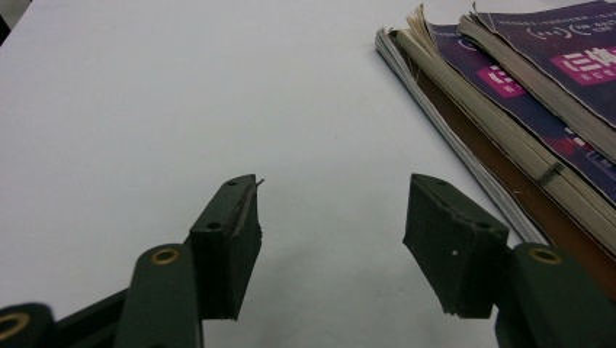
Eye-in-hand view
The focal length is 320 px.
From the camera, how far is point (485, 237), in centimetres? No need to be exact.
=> 7 centimetres.
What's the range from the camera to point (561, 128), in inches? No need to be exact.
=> It's about 6 inches away.
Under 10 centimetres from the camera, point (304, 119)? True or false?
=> False
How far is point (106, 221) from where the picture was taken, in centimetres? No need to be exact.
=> Depth: 13 centimetres.
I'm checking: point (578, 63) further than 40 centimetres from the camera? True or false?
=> False
